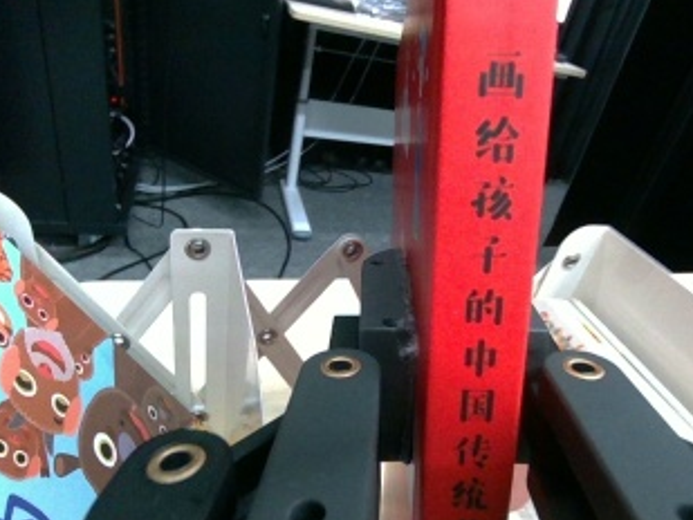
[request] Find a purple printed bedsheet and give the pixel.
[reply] I don't see any purple printed bedsheet in this image.
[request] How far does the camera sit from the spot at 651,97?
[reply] Around 4.6 ft.
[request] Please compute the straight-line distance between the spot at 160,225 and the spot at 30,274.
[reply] roughly 5.3 ft
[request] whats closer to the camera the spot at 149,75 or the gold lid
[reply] I can't tell, because I don't see any gold lid.
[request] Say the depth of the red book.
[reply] I'd estimate 0.2 ft.
